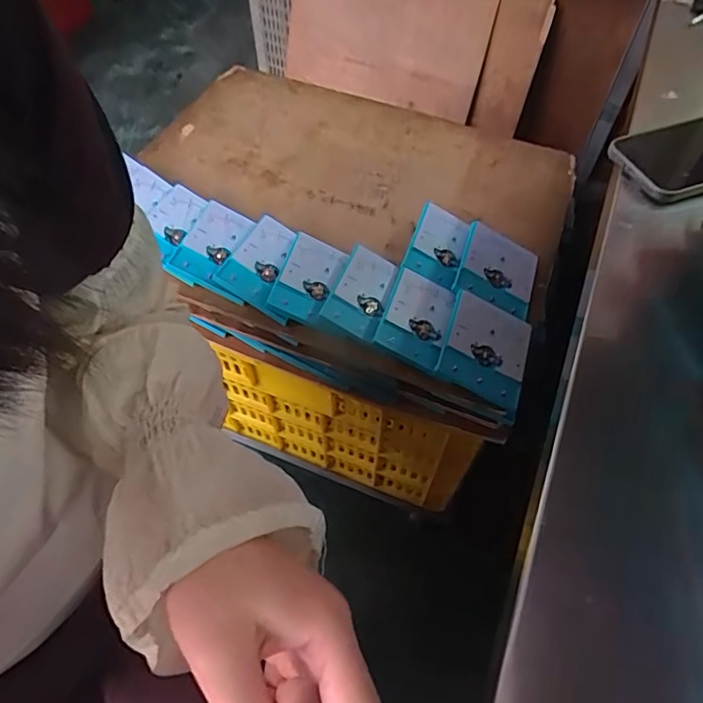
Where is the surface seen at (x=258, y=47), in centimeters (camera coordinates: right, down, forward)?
(-29.8, -97.9, 167.8)

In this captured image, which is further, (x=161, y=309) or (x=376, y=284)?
(x=376, y=284)

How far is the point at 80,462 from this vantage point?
366mm

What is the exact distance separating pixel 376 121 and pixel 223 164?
9.79 inches

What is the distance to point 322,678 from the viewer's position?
0.668 ft

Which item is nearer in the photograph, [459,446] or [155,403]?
[155,403]

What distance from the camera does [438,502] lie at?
93.0 centimetres

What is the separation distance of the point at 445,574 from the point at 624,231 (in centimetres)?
75.6

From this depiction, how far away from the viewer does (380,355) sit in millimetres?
568

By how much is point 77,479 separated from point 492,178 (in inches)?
27.52

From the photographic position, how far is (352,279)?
0.592 meters

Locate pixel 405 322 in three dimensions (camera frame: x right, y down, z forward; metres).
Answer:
(0.060, -0.031, 0.573)

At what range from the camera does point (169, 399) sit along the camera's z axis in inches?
11.65

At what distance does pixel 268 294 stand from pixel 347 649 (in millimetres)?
418

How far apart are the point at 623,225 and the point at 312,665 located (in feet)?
1.370

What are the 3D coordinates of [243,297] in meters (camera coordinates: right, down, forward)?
(-0.123, -0.062, 0.595)

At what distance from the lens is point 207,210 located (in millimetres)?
646

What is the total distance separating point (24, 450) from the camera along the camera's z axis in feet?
0.890

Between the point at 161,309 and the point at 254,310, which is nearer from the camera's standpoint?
the point at 161,309

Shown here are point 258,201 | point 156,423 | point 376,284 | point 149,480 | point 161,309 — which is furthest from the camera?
point 258,201

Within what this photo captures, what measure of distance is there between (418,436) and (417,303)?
9.51 inches

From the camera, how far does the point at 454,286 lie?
61.0 cm

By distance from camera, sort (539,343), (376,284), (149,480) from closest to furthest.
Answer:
(149,480) → (376,284) → (539,343)
